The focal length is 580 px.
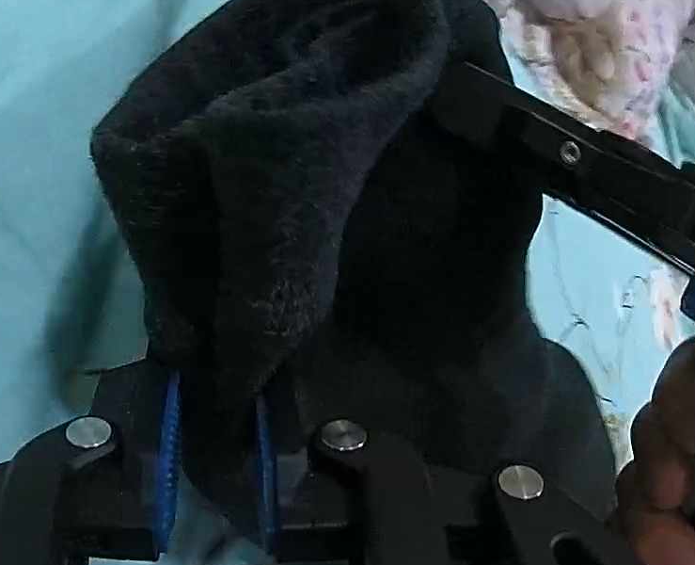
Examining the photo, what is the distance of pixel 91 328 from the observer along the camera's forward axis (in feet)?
0.414

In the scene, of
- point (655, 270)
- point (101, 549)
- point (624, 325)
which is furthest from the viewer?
point (655, 270)

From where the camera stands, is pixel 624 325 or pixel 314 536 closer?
pixel 314 536

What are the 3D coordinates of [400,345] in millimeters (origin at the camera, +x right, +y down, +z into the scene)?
(16, 19, 177)

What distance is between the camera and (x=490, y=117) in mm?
137

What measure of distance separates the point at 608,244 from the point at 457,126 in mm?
362

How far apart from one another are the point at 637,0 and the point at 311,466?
47.3 centimetres

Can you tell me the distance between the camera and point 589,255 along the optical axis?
0.408 metres

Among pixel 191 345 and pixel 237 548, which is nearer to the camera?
pixel 191 345

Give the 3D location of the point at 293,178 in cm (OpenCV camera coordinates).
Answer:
(-0.8, -1.6, 8.8)

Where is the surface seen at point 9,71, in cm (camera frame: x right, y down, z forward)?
(-7.9, -4.9, 11.4)

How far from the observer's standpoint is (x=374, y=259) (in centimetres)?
16.4

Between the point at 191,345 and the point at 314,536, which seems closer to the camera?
the point at 314,536

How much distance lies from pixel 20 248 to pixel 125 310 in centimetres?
3.1

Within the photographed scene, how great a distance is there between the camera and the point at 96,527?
67 mm

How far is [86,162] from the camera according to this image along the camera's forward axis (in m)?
0.128

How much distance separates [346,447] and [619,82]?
1.495 feet

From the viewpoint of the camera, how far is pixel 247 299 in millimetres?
93

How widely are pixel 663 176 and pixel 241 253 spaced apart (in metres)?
0.088

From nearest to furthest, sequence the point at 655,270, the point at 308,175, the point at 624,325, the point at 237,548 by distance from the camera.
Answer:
the point at 308,175
the point at 237,548
the point at 624,325
the point at 655,270

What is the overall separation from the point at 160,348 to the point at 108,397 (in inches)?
0.54

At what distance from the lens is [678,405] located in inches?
6.19

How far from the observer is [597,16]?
1.275 ft
